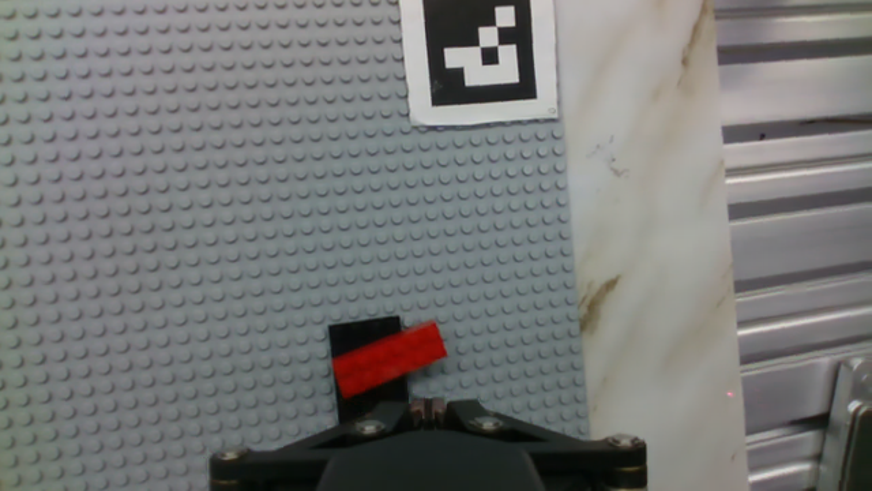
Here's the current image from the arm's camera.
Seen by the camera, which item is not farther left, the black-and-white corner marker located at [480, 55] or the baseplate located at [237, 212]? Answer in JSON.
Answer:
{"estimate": "the black-and-white corner marker"}
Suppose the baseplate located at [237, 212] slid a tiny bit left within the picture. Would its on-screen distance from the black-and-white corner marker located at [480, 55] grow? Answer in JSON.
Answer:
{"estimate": "yes"}
